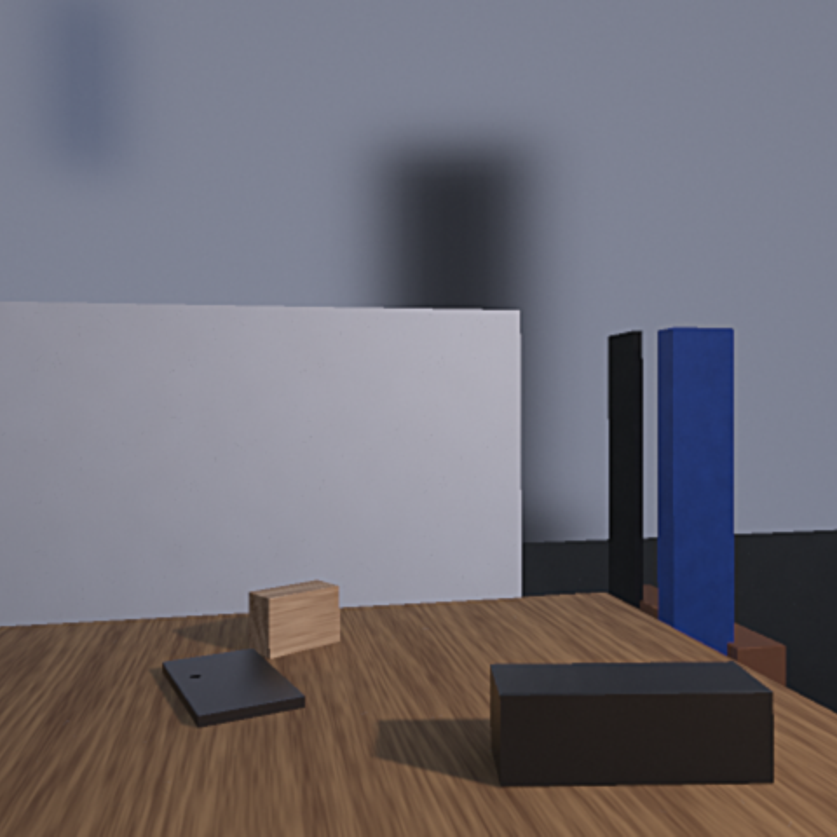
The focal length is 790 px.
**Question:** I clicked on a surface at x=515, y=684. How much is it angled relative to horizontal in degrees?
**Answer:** approximately 0 deg

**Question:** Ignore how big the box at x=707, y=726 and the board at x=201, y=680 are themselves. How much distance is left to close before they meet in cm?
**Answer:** approximately 12.8 cm

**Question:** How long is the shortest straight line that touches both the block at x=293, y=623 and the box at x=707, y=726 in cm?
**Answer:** approximately 22.2 cm

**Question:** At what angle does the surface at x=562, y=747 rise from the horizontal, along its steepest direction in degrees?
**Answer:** approximately 90 deg

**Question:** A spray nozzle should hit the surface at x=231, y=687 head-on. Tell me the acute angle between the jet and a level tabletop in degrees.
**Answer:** approximately 90 deg

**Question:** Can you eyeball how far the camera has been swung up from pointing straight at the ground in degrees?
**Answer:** approximately 89 deg

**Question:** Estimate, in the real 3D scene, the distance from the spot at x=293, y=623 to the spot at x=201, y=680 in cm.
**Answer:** approximately 10.0 cm

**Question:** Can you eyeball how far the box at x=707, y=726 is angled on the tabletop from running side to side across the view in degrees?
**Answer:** approximately 1 deg

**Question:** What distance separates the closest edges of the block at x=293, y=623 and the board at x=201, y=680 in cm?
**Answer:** approximately 0.8 cm

